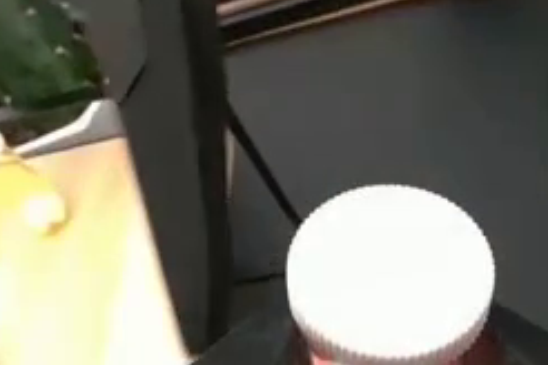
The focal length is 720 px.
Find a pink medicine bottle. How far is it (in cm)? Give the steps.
Pixel: (390, 254)
Edge pixels: (288, 294), (456, 361)
Apparent size = sqrt((456 - 288)^2 + (361 - 294)^2) = 181 px
Physical size ≈ 2.2 cm
Depth = focal length * physical size / apparent size = 720 * 2.2 / 181 = 8.8 cm
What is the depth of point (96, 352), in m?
0.31
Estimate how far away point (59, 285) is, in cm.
33.9
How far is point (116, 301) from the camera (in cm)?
32.1
